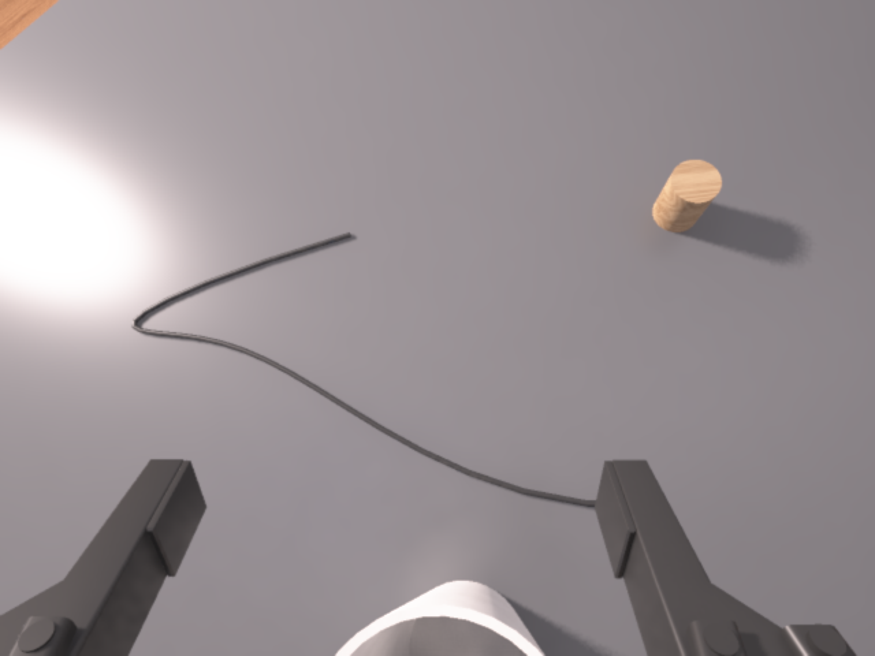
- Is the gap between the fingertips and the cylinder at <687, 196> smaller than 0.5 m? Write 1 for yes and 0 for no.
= 1
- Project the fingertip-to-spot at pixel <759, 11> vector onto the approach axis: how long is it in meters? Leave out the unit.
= 0.311
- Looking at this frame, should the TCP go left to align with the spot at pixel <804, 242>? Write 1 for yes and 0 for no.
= 0
